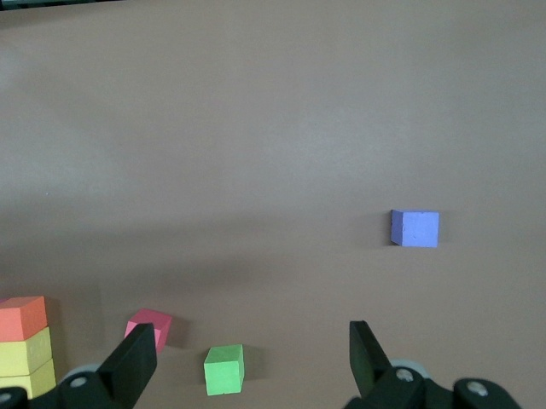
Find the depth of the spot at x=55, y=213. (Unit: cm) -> 61.4 centimeters
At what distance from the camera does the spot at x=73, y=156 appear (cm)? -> 60.5 centimeters
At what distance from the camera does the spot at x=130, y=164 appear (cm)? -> 60.4 centimeters
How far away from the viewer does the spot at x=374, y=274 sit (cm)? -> 60.9 centimeters
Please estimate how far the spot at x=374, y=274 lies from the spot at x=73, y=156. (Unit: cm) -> 59.7 centimeters
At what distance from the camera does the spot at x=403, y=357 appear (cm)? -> 62.0 centimeters
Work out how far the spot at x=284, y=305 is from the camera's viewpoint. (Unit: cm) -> 61.8 centimeters
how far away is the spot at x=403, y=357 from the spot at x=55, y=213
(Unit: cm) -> 71.1 centimeters
